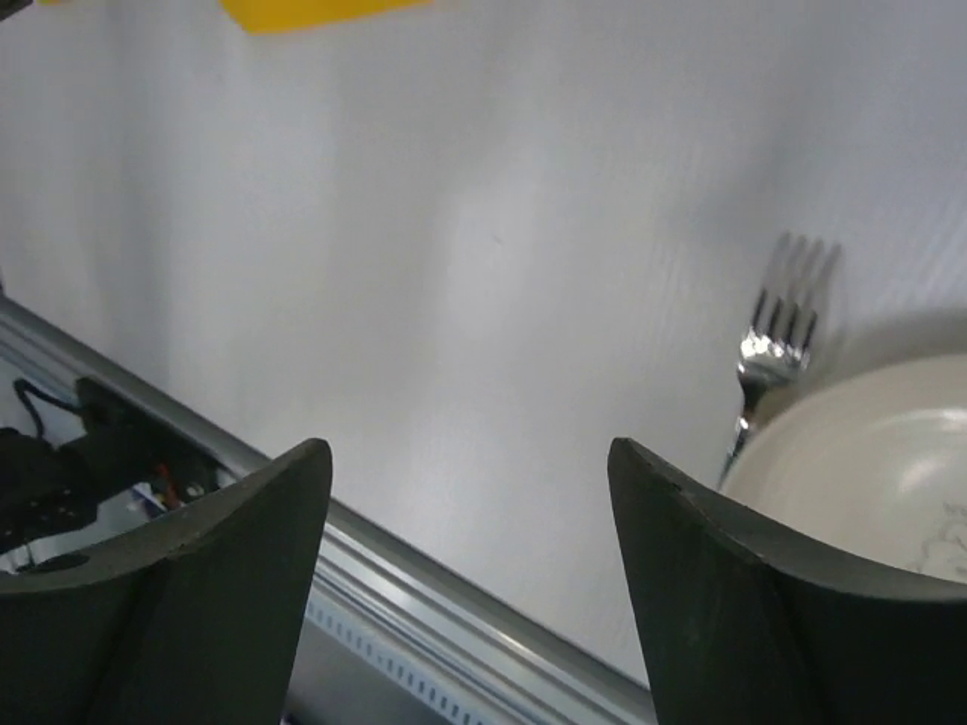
Input: Where would you grab the white plate at column 861, row 468, its right or left side, to pull it in toward the middle of the image?
Output: left
Input: From which side should air be blown at the white plate at column 861, row 468 to move it away from the photo's middle, left or right?
Output: left
